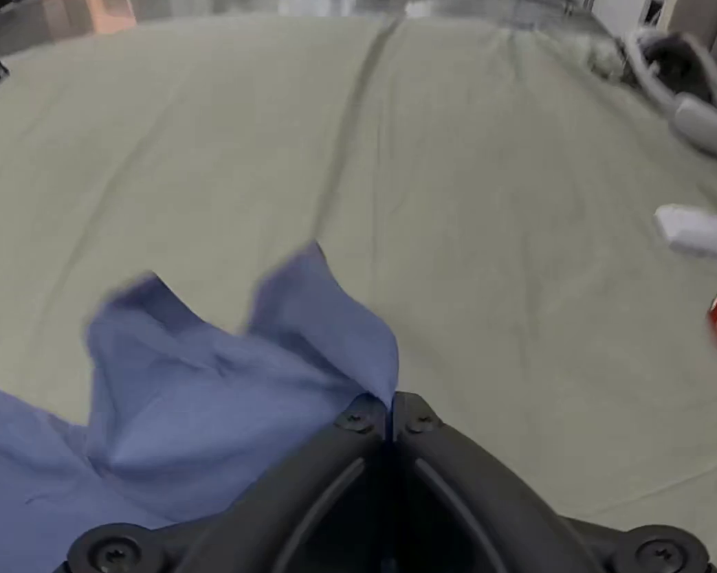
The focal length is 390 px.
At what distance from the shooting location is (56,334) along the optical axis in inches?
9.29

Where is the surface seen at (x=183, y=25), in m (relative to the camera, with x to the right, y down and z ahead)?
(-0.349, -0.484, 0.588)

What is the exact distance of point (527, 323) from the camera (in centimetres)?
25.0

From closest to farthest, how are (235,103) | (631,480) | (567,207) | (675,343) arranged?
(631,480) < (675,343) < (567,207) < (235,103)

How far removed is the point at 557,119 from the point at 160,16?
320.6 cm

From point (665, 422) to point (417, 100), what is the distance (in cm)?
39.6

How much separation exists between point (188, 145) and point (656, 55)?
2.357ft

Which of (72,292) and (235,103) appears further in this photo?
(235,103)

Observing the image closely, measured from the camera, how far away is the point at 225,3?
232.0 centimetres

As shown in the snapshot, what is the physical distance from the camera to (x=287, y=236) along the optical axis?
0.291m

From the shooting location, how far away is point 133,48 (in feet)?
1.759

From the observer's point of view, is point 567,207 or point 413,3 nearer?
point 567,207

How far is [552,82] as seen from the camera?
45.4 cm

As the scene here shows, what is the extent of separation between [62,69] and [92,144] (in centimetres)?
36.3

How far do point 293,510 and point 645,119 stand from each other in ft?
1.964

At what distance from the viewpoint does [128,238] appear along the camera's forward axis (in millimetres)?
288

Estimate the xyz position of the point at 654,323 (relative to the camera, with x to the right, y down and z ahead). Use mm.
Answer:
(226, 36, 244)

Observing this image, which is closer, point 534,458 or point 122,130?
point 534,458

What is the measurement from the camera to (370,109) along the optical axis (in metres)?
0.393

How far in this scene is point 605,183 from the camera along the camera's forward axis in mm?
332

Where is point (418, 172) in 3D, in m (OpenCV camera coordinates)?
(0.053, -0.101, 0.333)

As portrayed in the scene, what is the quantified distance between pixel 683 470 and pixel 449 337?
0.193 meters

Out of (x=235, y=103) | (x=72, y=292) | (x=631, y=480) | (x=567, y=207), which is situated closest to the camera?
(x=631, y=480)
